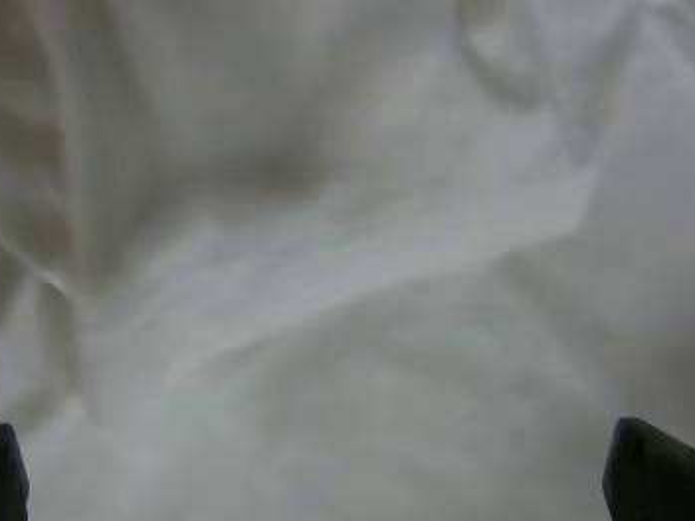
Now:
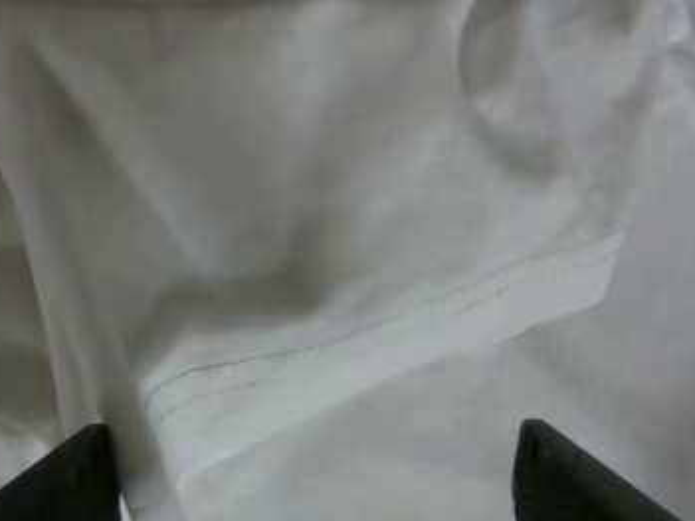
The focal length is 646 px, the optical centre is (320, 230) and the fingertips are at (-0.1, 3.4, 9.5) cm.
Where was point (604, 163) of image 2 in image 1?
[583, 100]
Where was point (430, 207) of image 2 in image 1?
[421, 125]
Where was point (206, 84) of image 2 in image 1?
out of view
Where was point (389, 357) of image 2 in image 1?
[375, 263]
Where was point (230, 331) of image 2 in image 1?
[229, 227]
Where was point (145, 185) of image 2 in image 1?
[166, 83]
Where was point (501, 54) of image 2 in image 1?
out of view
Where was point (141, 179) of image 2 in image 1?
[163, 78]
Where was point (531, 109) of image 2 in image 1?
[518, 45]
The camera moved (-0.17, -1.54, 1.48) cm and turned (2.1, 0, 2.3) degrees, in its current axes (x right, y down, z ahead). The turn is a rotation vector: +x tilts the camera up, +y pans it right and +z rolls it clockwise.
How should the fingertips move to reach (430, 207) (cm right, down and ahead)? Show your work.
Match in image 1: (421, 125)
Lens distortion: small
Corrected for the turn = (421, 125) rotated by (-2.1, 0, -2.3) degrees = (417, 145)
Parallax in y = 145 − 207 = -62 px
Pixels from centre = 145 − 230 = -85 px
Depth = (focal length × move down − pixels from centre × move ahead) ÷ parallax = (646 × (-1.54) − (-85) × 1.48) ÷ (-62) = (-994.84 − (-125.8)) ÷ (-62) = -869.04 ÷ (-62) = 14.0 cm
Right of the camera = (x − centre x) × depth ÷ focal length = (430 − 320) × 14.0 ÷ 646 = 2.4 cm
Down from the camera = (y − centre y) × depth ÷ focal length = (207 − 230) × 14.0 ÷ 646 = -0.5 cm
From the fingertips = (right, down, depth) − fingertips = (2.4, -0.5, 14.0) − (-0.1, 3.4, 9.5) = (2.5, -3.9, 4.5) cm
If I closed now, would that point be between the fingertips? no
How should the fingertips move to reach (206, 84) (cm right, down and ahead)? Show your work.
Match in image 1: out of view, so can't triangulate
Estimated depth ≈ 12.2 cm
Right of the camera = (x − centre x) × depth ÷ focal length = (206 − 320) × 12.2 ÷ 646 = -2.2 cm
Down from the camera = (y − centre y) × depth ÷ focal length = (84 − 230) × 12.2 ÷ 646 = -2.8 cm
From the fingertips = (right, down, depth) − fingertips = (-2.2, -2.8, 12.2) − (-0.1, 3.4, 9.5) = (-2.1, -6.2, 2.7) cm
If I closed now, would that point be between the fingertips? no
